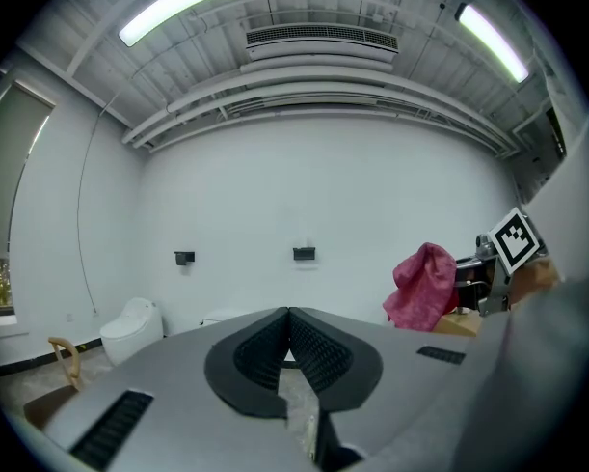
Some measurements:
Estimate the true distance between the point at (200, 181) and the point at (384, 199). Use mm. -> Roughly 1773 millimetres in a straight line.
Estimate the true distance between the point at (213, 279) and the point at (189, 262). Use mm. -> Roughly 319 millimetres in a straight line.
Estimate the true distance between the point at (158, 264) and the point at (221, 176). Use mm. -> Roughly 1191 millimetres in a straight line.
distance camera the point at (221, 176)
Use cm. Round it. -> About 126 centimetres from the camera.
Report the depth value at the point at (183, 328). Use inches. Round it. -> Around 45 inches.
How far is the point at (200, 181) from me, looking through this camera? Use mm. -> Depth: 1276 millimetres.
